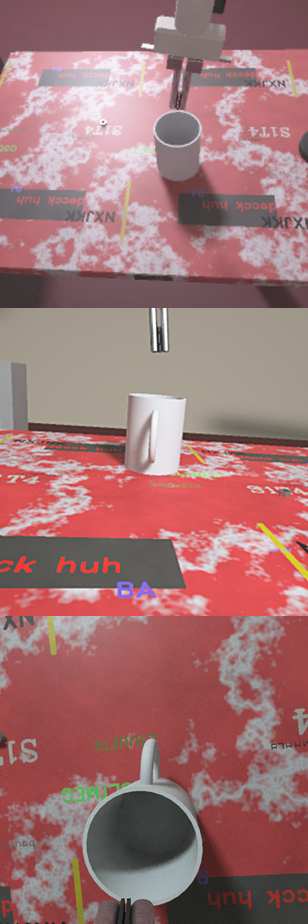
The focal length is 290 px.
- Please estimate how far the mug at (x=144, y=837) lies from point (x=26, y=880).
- 14.8 centimetres
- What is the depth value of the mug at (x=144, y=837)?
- 30.7 centimetres
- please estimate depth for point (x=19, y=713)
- 31.9 centimetres
